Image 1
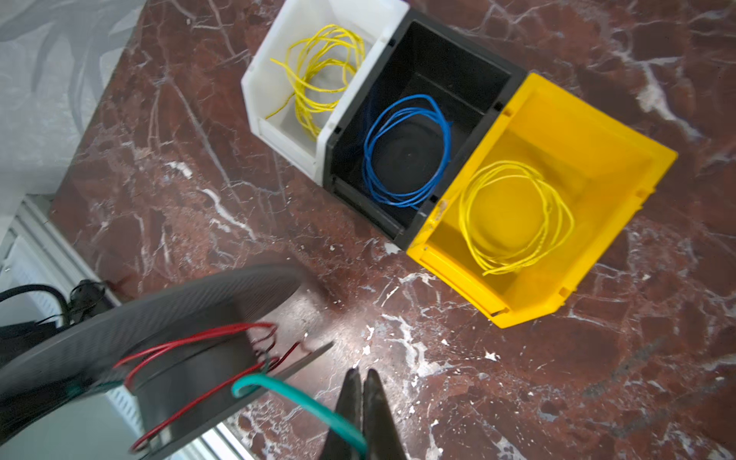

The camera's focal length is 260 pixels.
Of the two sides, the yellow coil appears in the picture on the right.
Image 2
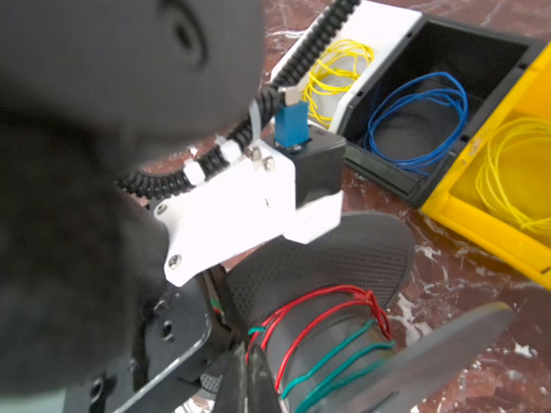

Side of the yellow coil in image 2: right.
